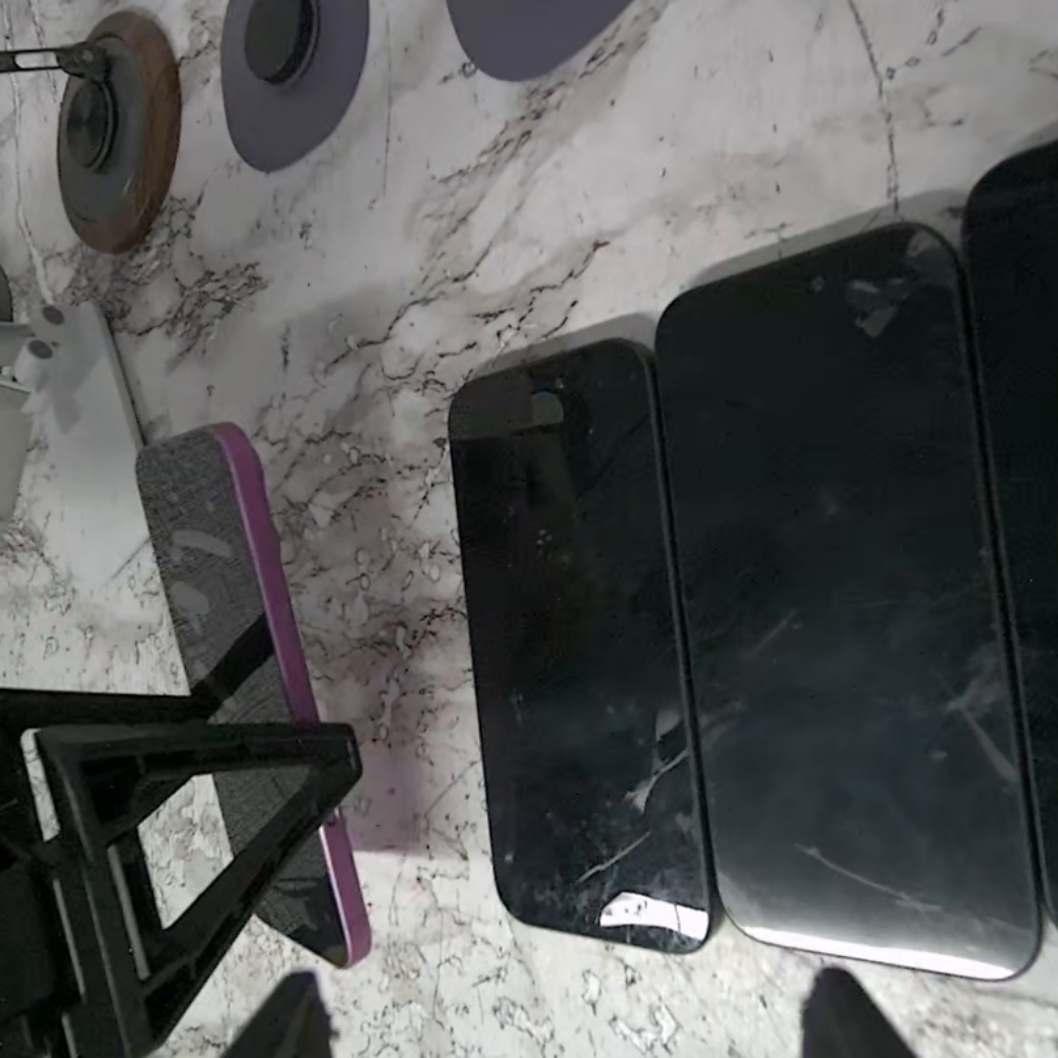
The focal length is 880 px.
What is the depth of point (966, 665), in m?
0.177
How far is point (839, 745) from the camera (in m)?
0.192
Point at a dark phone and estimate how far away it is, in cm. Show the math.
Location: (851, 684)
Edges: (688, 635), (996, 596)
Size in the image = sqrt((996 - 688)^2 + (635 - 596)^2) = 310 px
Real size ≈ 6.8 cm
Distance from the camera = focal length * real size / size in the image = 880 * 6.8 / 310 = 19.3 cm
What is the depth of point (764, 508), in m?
0.201
